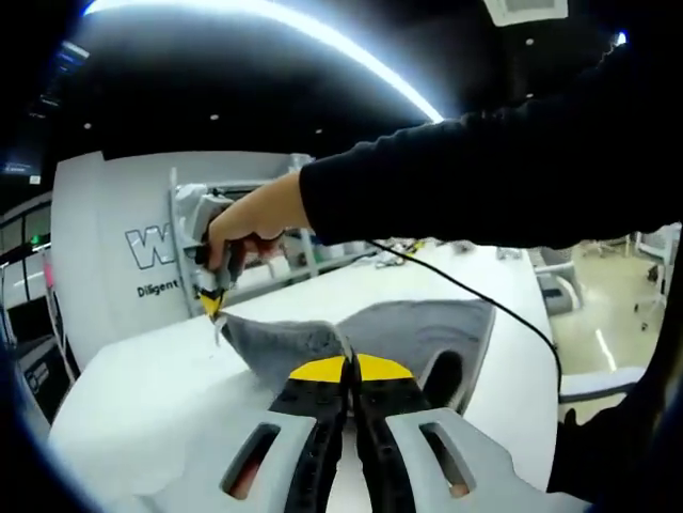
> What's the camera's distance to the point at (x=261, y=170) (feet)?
Around 10.3 feet.
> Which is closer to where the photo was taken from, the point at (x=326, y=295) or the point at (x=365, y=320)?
The point at (x=365, y=320).
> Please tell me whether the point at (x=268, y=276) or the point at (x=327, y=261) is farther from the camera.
The point at (x=327, y=261).
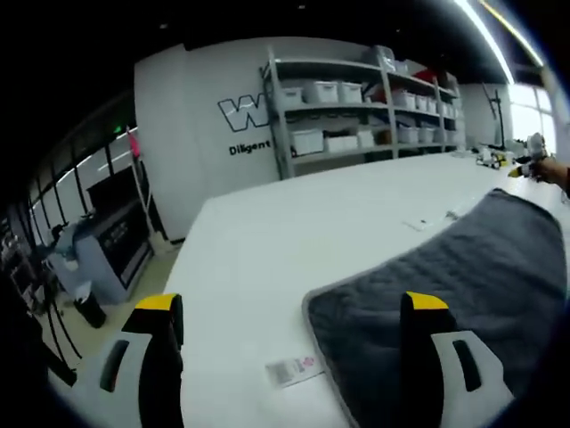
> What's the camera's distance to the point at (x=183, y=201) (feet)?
Around 7.0 feet.
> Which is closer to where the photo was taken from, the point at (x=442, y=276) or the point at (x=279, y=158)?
The point at (x=442, y=276).
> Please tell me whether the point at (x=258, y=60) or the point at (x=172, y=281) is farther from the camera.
The point at (x=258, y=60).
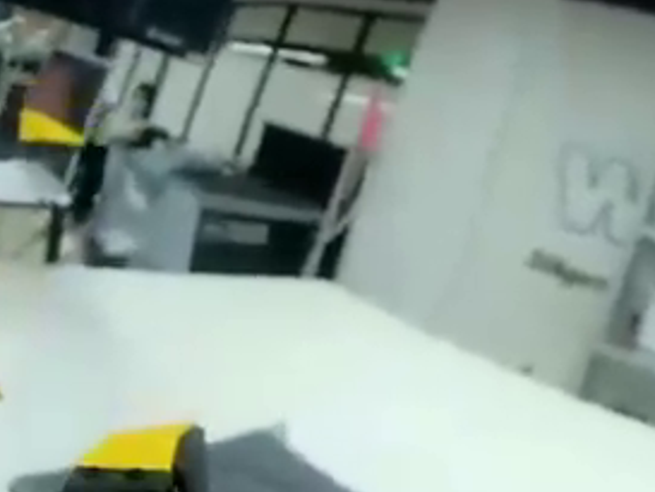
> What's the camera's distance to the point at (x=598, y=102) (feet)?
Around 8.4 feet.
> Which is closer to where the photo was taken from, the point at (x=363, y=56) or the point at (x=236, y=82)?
The point at (x=363, y=56).
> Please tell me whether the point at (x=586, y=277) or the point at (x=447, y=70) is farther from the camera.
The point at (x=447, y=70).
